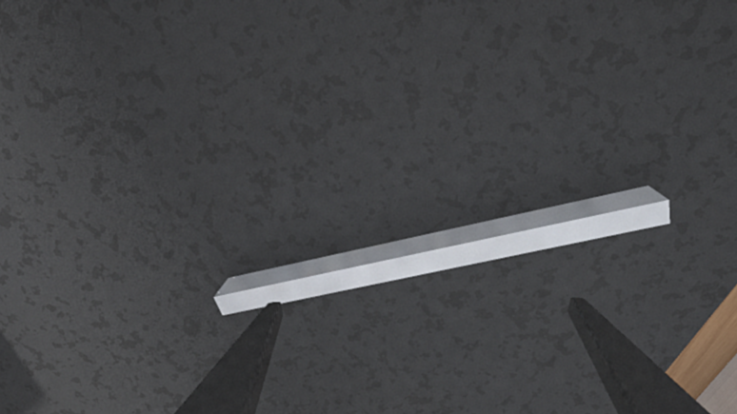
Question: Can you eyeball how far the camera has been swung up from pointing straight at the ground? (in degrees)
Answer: 22

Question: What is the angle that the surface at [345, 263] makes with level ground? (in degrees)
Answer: 90

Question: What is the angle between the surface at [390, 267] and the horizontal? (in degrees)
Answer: 0

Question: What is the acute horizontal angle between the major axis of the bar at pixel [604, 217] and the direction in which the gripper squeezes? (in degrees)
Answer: 14

